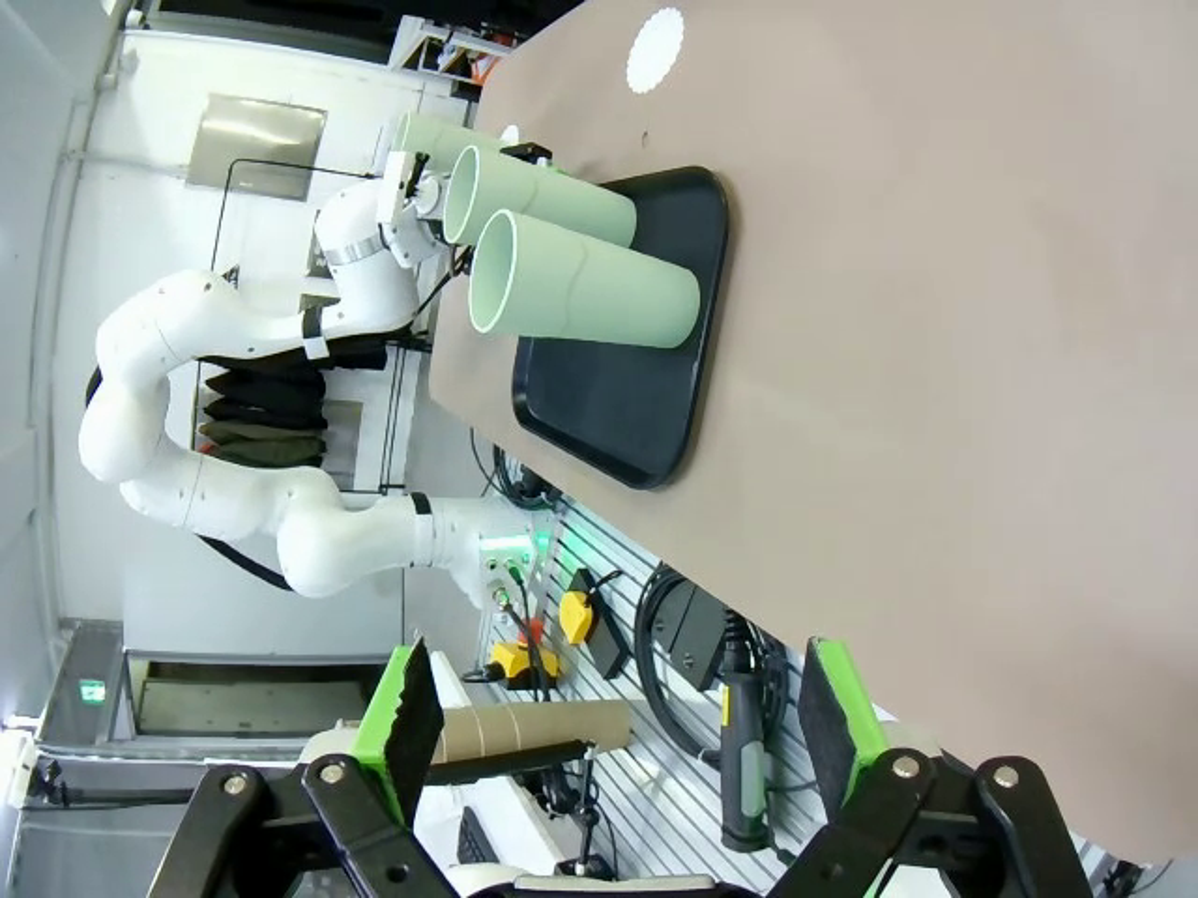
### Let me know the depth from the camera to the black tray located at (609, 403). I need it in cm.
61.9cm

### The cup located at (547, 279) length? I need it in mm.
171mm

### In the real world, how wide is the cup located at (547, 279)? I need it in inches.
2.9in

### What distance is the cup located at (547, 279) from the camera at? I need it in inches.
17.0in

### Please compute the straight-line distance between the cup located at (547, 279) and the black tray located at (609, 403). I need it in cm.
20.3cm

